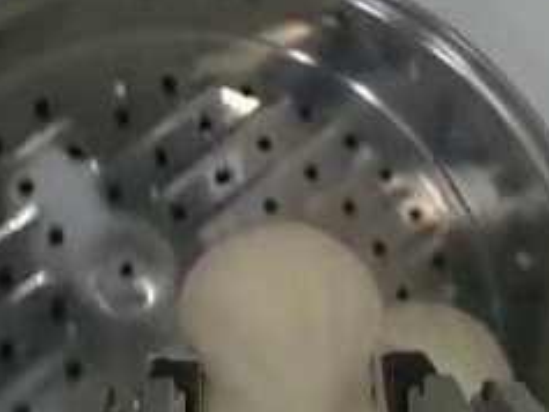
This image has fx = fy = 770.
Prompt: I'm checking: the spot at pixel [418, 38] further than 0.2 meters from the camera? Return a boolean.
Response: true

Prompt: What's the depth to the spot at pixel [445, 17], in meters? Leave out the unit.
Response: 0.567

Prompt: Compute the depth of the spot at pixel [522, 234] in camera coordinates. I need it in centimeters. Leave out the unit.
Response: 32.9

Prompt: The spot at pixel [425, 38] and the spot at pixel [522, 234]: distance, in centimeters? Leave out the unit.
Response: 9.3

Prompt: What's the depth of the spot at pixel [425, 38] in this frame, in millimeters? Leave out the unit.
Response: 314

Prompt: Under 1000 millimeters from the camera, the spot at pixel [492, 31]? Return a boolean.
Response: true

